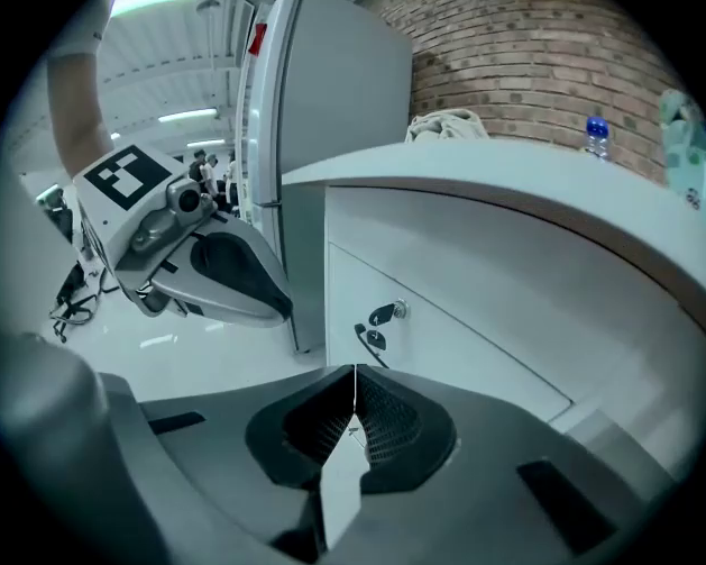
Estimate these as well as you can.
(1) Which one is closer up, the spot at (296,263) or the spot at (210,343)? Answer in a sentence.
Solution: That would be the spot at (296,263).
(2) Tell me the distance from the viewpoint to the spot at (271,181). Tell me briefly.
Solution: Depth: 38.8 cm.
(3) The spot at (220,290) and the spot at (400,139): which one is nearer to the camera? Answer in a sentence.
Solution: I'd say the spot at (220,290).
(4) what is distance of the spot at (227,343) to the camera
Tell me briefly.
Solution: Maybe 72.3 cm.
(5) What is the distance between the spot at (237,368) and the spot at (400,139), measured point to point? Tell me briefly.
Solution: Somewhere around 117.6 cm.
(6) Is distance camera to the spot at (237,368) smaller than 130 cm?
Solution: Yes
